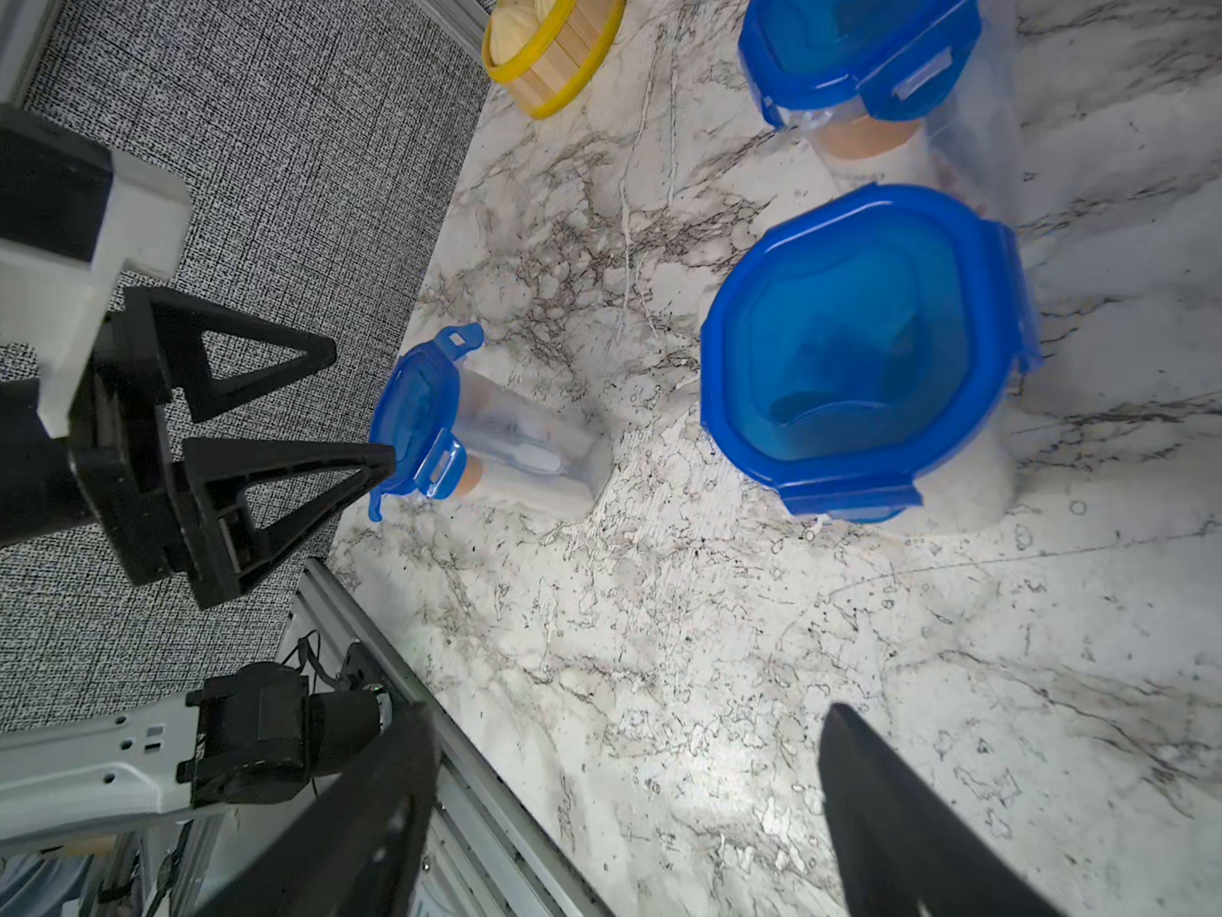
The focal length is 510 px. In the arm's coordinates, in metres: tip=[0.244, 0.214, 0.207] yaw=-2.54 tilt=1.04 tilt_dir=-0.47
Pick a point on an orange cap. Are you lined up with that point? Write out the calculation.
Orange cap: at (471, 477)
Spot straight below the gripper: (900, 701)
Offset right in the image ≈ -0.187 m
Offset up in the image ≈ 0.110 m
Image right, in the arm's axes = (cos(yaw), sin(yaw)) = (cos(-2.54), sin(-2.54)) = (-0.824, -0.566)
Image up, in the arm's axes = (-sin(yaw), cos(yaw)) = (0.566, -0.824)
Move = offset right × image right + offset up × image up = -0.187 × (-0.824, -0.566) + 0.110 × (0.566, -0.824) = (0.216, 0.015) m
Target = tip + move = (0.244, 0.214) + (0.216, 0.015) = (0.460, 0.229) m
Distance to move = √(0.216² + 0.015²) = 0.217 m
Lined up (within 0.02 m)? 0.217 ≥ 0.02, so no
